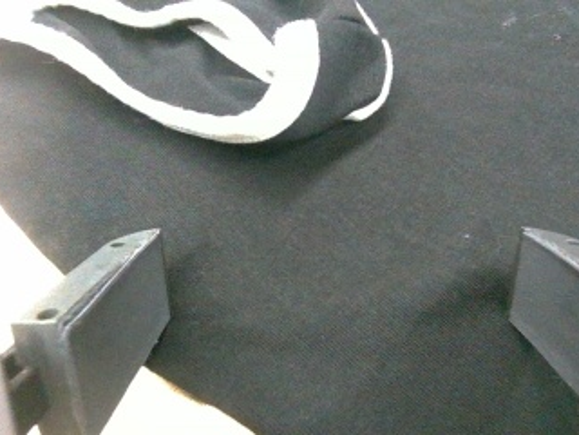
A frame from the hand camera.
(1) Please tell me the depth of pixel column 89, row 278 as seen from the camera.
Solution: Maybe 7.2 cm.
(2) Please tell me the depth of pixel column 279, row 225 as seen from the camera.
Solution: Maybe 11.0 cm.
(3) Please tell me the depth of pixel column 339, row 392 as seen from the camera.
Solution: Maybe 8.7 cm.
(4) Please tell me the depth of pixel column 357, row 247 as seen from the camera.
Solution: Maybe 10.3 cm.
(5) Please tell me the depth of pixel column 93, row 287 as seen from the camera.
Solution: Maybe 6.9 cm.
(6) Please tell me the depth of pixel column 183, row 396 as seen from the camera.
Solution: Maybe 9.1 cm.
